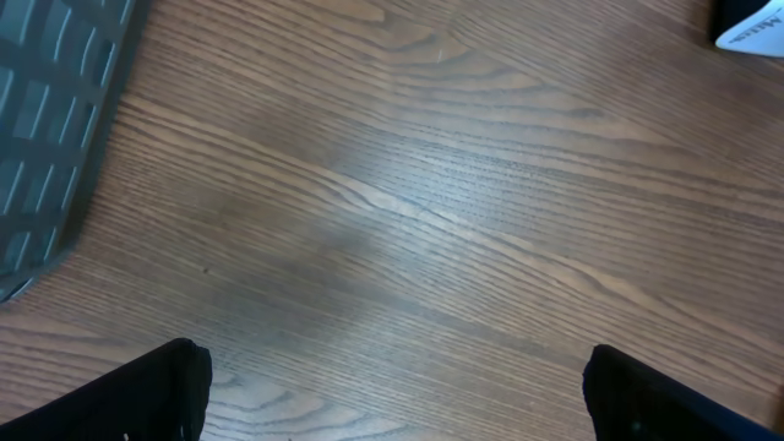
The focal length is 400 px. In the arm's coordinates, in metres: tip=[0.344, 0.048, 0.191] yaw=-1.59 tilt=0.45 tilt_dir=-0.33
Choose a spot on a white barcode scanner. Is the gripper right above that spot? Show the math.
White barcode scanner: pixel (747, 30)
Where the gripper would land: (352, 260)
Error right in the image ≈ 0.291 m
Error up in the image ≈ 0.175 m
Image right, in the arm's axes = (cos(yaw), sin(yaw)) = (cos(-1.59), sin(-1.59)) = (-0.019, -1.000)
Image up, in the arm's axes = (-sin(yaw), cos(yaw)) = (1.000, -0.019)
Move = error right × image right + error up × image up = 0.291 × (-0.019, -1.000) + 0.175 × (1.000, -0.019) = (0.169, -0.294) m
Goal = tip + move = (0.344, 0.048) + (0.169, -0.294) = (0.513, -0.246) m
Length of the move = √(0.169² + (-0.294)²) = 0.339 m
Lined up (within 0.02 m)? 0.339 ≥ 0.02, so no
